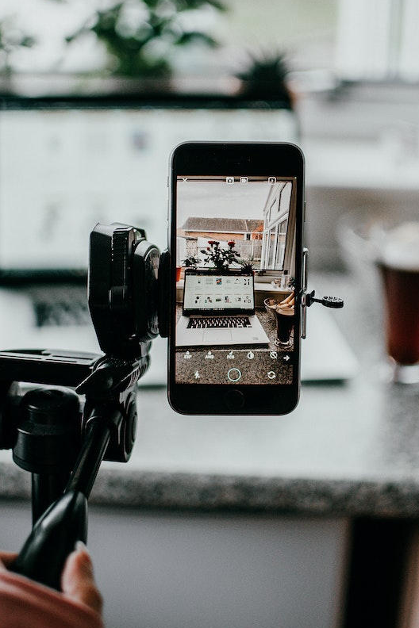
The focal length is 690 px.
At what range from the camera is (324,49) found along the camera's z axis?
134cm

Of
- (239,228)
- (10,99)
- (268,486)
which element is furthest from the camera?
(10,99)

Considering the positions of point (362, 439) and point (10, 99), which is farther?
point (10, 99)

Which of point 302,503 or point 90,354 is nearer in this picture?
point 90,354

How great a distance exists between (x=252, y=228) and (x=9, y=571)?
0.71 ft

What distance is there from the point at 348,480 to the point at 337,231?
0.67m

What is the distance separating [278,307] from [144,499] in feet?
0.95

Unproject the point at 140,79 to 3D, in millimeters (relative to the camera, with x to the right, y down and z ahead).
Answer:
(-109, -369, 1086)

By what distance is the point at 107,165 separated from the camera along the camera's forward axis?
990 millimetres

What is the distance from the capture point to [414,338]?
81cm

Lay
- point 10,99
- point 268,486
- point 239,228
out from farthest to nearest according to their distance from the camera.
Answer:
point 10,99
point 268,486
point 239,228

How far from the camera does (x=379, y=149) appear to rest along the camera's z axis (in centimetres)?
133

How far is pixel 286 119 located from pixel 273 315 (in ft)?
2.26

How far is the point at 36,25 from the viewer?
1.23 m

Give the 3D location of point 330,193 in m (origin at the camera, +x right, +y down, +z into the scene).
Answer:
(0.21, -0.20, 1.18)

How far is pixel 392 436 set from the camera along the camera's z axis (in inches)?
26.8

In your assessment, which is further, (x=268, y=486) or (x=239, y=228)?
(x=268, y=486)

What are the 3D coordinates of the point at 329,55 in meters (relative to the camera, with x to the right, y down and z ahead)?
(0.23, -0.50, 1.35)

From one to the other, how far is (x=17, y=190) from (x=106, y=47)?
0.97 ft

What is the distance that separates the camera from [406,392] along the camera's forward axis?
0.79 m

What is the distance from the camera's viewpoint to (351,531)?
652 millimetres

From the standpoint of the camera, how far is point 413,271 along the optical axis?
0.77 m

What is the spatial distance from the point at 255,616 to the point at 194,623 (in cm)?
6
